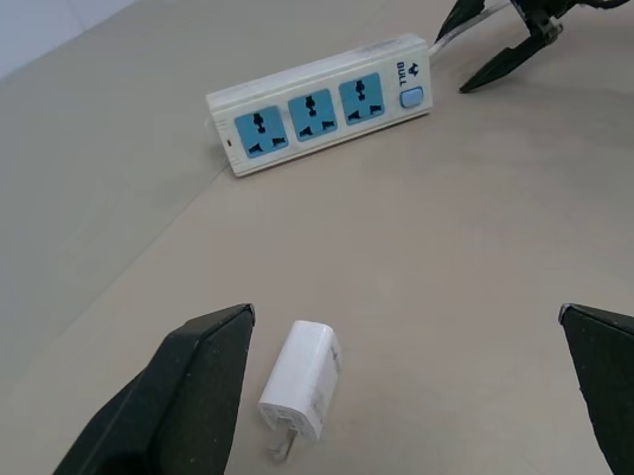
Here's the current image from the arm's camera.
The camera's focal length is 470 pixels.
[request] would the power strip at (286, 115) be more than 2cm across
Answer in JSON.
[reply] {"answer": true}
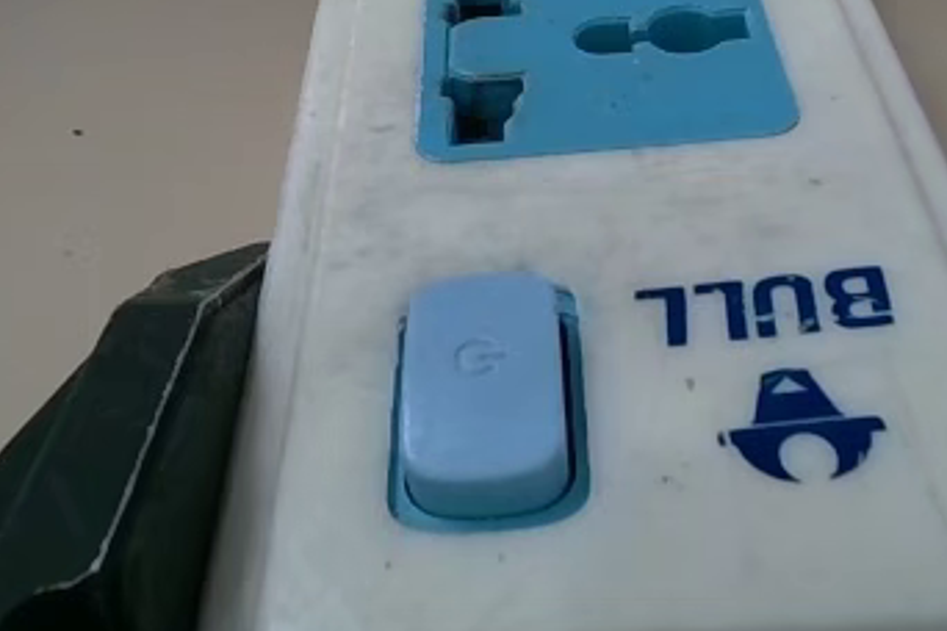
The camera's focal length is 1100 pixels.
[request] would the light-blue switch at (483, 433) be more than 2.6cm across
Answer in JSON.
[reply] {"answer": false}
